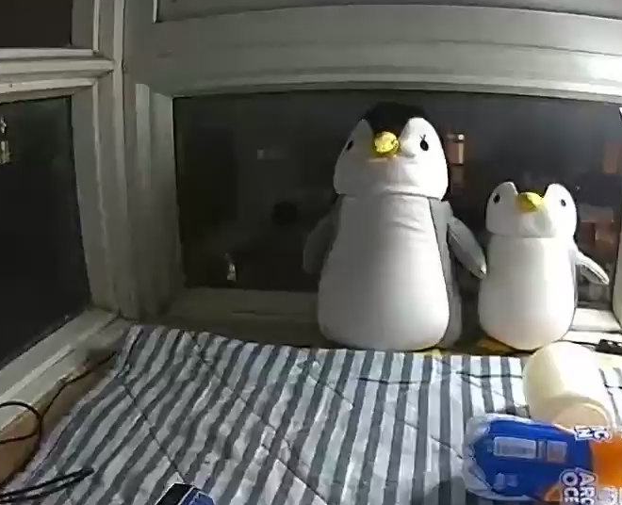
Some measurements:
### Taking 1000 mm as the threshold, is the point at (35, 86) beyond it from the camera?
nope

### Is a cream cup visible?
yep

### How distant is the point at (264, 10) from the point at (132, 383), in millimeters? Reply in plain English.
A string stretched from the point at (132, 383) to the point at (264, 10) would measure 481 mm.

